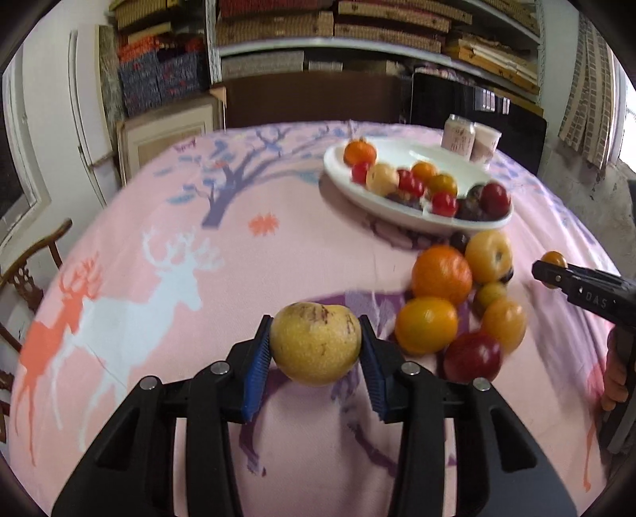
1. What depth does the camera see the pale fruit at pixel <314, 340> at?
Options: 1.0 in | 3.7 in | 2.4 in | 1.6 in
3.7 in
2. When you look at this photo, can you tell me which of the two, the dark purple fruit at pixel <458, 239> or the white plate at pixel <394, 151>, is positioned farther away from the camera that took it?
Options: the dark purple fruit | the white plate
the white plate
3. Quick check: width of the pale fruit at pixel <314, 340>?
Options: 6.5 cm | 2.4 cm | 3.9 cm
3.9 cm
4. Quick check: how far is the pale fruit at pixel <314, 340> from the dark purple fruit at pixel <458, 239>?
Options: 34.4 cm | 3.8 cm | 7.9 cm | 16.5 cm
16.5 cm
